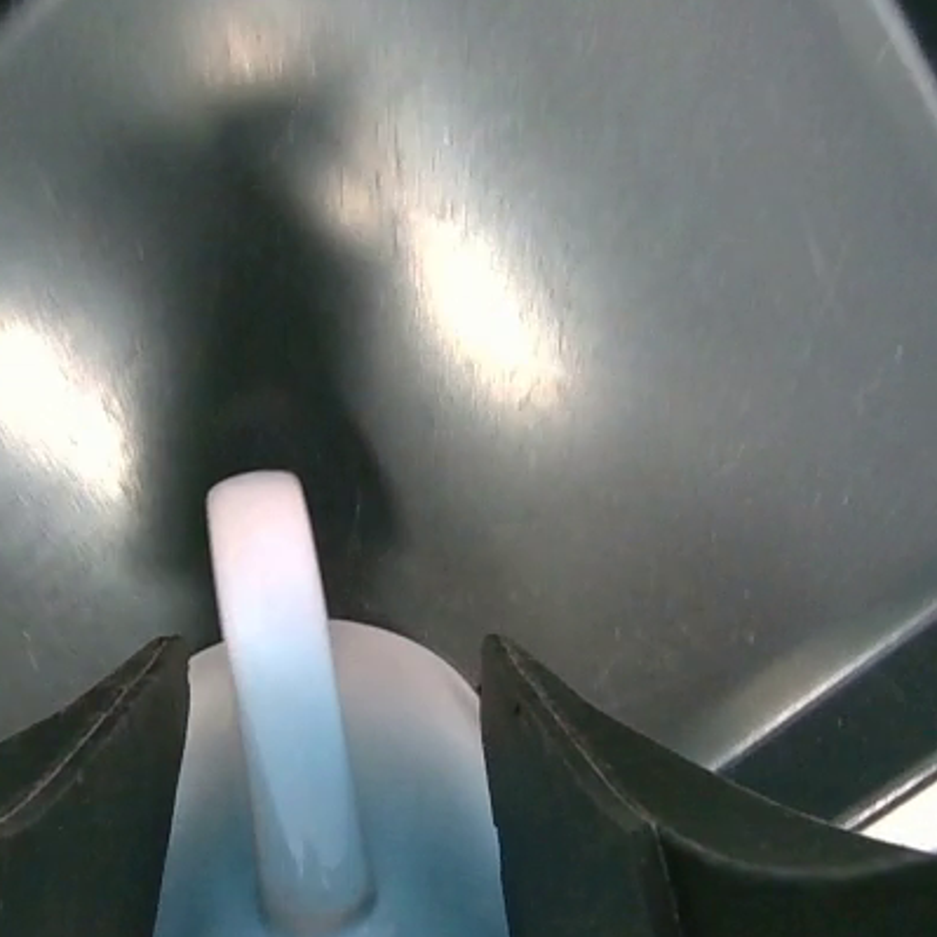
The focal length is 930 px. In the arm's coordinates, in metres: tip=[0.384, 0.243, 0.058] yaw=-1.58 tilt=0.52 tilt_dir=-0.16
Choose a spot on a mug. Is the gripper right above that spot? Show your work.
Mug: pixel (322, 900)
Where the gripper would land: (332, 652)
Error right in the image ≈ -0.004 m
Error up in the image ≈ -0.012 m
Image right, in the arm's axes = (cos(yaw), sin(yaw)) = (cos(-1.58), sin(-1.58)) = (-0.009, -1.000)
Image up, in the arm's axes = (-sin(yaw), cos(yaw)) = (1.000, -0.009)
Move = error right × image right + error up × image up = -0.004 × (-0.009, -1.000) + (-0.012) × (1.000, -0.009) = (-0.012, 0.004) m
New position = tip + move = (0.384, 0.243) + (-0.012, 0.004) = (0.372, 0.247) m
Distance to move = √((-0.012)² + 0.004²) = 0.013 m
Lined up (within 0.02 m)? 0.013 < 0.02, so yes
